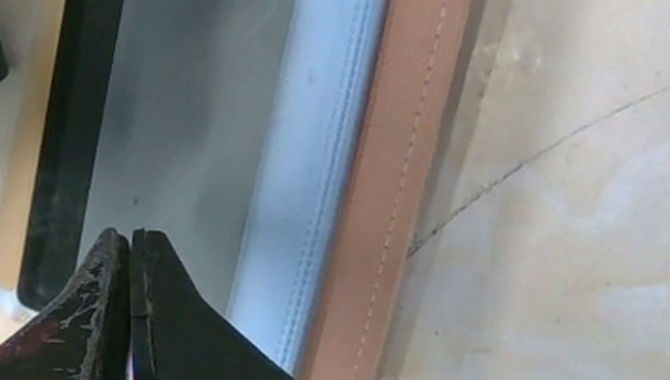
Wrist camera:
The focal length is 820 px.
What's the z-distance of the surface at column 377, row 97 from the camera?
The depth is 16.3 cm.
distance camera the grey card located at column 178, row 116
17.1 cm from the camera.
Distance of the surface at column 335, row 379 from the lens?
Around 17.6 cm.
Distance of the surface at column 254, row 297 from camera < 40 cm? (Y/N)
Y
So is the surface at column 381, row 144 further from the camera than 29 cm, would you say? (Y/N)
N
what depth is the surface at column 428, row 104 at
Close to 16.4 cm.
Could you work out the distance between the surface at column 377, row 97 and the grey card located at column 178, row 116?
About 4.1 cm.
